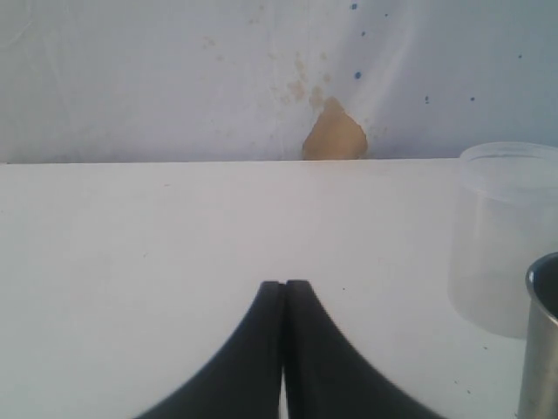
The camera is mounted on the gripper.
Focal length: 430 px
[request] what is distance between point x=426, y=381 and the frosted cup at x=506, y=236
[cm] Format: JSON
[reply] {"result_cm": 12.3}
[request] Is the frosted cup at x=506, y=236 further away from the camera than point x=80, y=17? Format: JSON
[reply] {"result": false}
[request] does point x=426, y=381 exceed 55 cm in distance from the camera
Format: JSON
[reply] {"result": false}
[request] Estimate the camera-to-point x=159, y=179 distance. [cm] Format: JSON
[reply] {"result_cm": 68.6}
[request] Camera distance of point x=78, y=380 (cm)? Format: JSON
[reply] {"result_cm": 33.4}
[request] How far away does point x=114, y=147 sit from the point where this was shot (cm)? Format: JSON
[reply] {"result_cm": 76.9}
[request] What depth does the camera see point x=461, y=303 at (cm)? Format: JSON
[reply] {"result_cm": 38.3}
